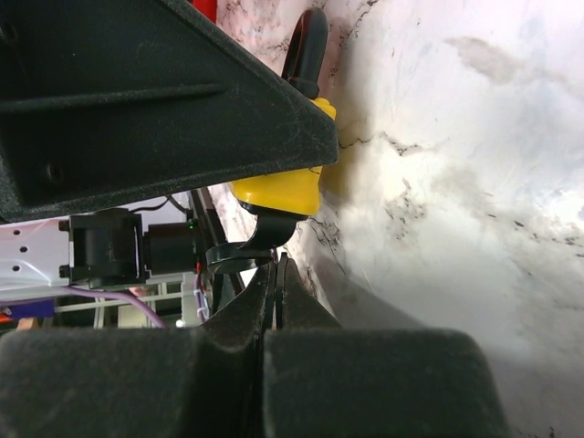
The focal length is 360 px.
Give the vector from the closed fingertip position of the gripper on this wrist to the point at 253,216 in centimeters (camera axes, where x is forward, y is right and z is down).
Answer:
(9.0, -2.1, -2.2)

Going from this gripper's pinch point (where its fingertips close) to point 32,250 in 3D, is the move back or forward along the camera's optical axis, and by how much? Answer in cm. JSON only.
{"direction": "forward", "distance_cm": 19.0}

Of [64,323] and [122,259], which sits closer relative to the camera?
[122,259]

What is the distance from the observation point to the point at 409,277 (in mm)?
97

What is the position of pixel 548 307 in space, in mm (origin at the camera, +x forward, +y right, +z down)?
(63, 45, 15)

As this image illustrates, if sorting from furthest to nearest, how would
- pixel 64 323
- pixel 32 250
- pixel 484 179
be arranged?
1. pixel 64 323
2. pixel 32 250
3. pixel 484 179

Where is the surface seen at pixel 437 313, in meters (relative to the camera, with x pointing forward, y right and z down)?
(0.088, 0.035, 0.023)

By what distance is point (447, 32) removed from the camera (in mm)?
79

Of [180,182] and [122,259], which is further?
[122,259]

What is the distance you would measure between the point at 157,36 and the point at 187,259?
1.201ft

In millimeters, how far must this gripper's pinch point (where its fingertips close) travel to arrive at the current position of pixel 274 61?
107

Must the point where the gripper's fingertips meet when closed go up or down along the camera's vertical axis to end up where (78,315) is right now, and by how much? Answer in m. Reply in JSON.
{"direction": "down", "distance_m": 0.618}

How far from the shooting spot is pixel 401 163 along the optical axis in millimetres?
97

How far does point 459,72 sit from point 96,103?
0.265 ft

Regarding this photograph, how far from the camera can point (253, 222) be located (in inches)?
9.46

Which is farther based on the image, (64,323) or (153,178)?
(64,323)

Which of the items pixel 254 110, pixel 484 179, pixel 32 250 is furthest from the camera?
pixel 32 250

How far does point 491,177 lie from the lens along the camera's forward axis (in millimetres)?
72

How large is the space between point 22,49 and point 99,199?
0.036 m

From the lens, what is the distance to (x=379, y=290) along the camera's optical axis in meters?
0.111

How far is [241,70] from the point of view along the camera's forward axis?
0.298 feet

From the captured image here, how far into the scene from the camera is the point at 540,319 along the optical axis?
0.210 feet

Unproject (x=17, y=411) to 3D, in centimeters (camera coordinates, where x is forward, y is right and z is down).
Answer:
(3.0, -2.3, 1.6)

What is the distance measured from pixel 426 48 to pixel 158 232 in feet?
1.254

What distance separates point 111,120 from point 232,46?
0.034 metres

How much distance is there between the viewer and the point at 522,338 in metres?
0.068

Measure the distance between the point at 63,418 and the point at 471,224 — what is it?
76 mm
